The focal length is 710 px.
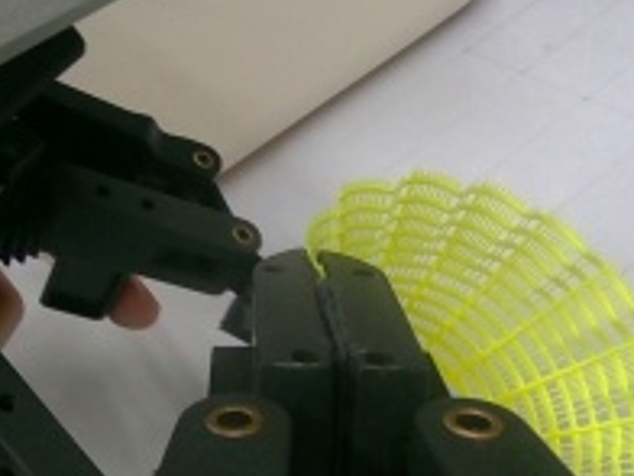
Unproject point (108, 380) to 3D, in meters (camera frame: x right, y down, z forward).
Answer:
(-0.071, 0.048, 0.232)

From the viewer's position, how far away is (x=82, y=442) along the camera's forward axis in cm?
21.7

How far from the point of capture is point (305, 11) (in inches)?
10.50

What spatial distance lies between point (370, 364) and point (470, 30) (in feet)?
0.856

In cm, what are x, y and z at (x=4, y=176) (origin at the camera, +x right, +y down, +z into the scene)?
(-6.1, -1.2, 13.3)

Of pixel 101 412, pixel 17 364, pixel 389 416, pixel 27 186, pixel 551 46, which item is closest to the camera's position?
pixel 389 416

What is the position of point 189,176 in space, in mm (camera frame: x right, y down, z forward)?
(-31, -15, 169)

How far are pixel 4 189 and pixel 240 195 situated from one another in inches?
5.86

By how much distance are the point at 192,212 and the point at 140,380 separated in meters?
0.094

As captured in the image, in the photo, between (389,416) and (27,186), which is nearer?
(389,416)

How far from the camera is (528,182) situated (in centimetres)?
24.3

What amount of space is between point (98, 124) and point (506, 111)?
0.546 ft

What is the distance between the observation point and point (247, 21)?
0.254 metres

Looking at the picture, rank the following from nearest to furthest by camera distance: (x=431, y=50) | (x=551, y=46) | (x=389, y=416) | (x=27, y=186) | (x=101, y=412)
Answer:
1. (x=389, y=416)
2. (x=27, y=186)
3. (x=101, y=412)
4. (x=551, y=46)
5. (x=431, y=50)

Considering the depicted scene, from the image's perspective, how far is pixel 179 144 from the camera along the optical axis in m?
0.171

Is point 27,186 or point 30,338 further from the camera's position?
point 30,338

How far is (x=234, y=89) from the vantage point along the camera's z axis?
264 mm

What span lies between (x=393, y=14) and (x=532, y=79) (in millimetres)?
60

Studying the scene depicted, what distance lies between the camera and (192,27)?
0.243 metres

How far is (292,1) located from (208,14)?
0.034 m

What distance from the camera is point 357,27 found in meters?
0.284

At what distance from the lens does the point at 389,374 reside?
80 mm

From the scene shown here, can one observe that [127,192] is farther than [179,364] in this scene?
No
